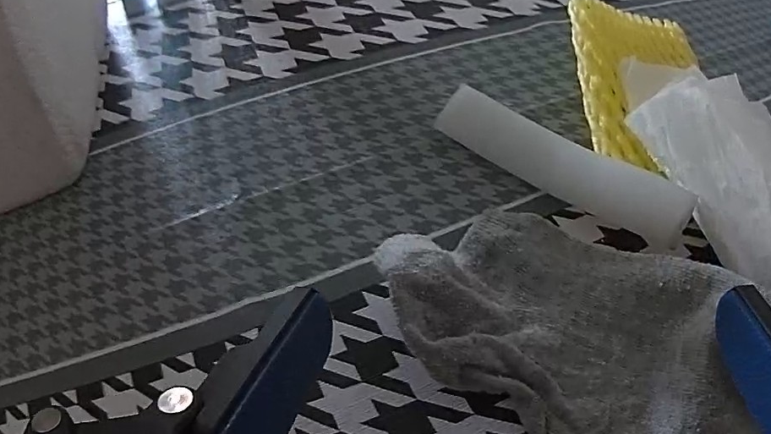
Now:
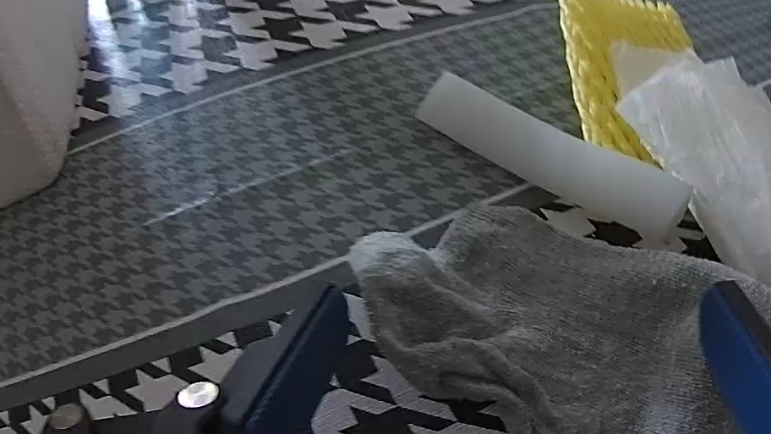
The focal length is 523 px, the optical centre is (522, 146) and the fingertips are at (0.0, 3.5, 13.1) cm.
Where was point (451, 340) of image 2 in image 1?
[472, 335]
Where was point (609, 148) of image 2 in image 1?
[617, 159]
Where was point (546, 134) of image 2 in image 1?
[558, 145]
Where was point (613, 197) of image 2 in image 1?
[621, 205]
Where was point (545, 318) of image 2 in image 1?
[557, 317]
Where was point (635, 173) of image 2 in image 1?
[642, 183]
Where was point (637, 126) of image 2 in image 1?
[645, 138]
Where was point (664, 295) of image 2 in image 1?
[670, 297]
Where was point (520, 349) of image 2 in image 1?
[534, 346]
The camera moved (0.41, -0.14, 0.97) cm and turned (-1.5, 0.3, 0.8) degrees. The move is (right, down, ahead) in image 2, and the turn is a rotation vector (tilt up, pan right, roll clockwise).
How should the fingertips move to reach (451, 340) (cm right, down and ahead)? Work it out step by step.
In image 1: (472, 335)
Lens distortion: small
With the camera's turn undone = (472, 335) rotated by (1.5, -0.3, -0.8) degrees = (472, 320)
Disparity in x = 472 - 451 = 21 px
Pixels from centre = 472 - 522 = -50 px
Depth = (focal length * move right - pixels from centre * move ahead) / disparity = (523 * 0.41 - (-50) * 0.97) / 21 = (214.43 - (-48.5)) / 21 = 262.93 / 21 = 12.5 cm
Right of the camera: about -1.8 cm
Down from the camera: about 4.9 cm
Offset = (right, down, depth) - fingertips = (-1.8, 4.9, 12.5) - (0.0, 3.5, 13.1) = (-1.8, 1.4, -0.6) cm
Is that point where the fingertips would close? maybe
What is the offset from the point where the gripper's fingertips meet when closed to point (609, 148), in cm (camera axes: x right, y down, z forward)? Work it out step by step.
In image 1: (617, 159)
Lens distortion: small
With the camera's turn undone = (617, 159) rotated by (1.5, -0.3, -0.8) degrees = (614, 144)
Disparity in x = 614 - 609 = 5 px, too small to triangulate
Depth by eye: about 18.1 cm
Right of the camera = (x - centre x) * depth / focal length = (609 - 522) * 18.1 / 523 = 3.0 cm
Down from the camera = (y - centre y) * depth / focal length = (148 - 146) * 18.1 / 523 = 0.1 cm
Offset = (right, down, depth) - fingertips = (3.0, 0.1, 18.1) - (0.0, 3.5, 13.1) = (3.0, -3.4, 5.0) cm
Is that point where the fingertips would close? no
